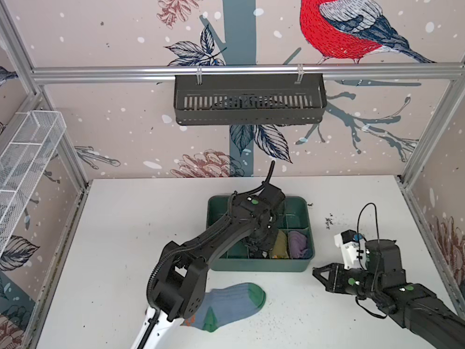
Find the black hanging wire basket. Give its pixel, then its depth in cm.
(213, 102), 107.3 cm
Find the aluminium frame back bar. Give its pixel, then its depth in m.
(453, 73), 0.919 m
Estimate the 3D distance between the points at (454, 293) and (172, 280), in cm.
85.1
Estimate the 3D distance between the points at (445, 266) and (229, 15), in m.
0.962
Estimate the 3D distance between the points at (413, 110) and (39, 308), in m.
1.264
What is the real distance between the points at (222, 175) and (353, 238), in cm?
59.0
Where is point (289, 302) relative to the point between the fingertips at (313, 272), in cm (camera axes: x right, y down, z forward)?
-4.7, 9.7, 7.4
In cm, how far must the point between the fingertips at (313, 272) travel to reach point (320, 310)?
13.4
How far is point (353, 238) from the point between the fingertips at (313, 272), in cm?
13.8
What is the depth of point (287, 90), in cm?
97.0
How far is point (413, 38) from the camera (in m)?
0.900
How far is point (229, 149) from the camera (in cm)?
118.2
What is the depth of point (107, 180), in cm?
125.0
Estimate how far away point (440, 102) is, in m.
1.024
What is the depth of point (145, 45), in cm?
90.9
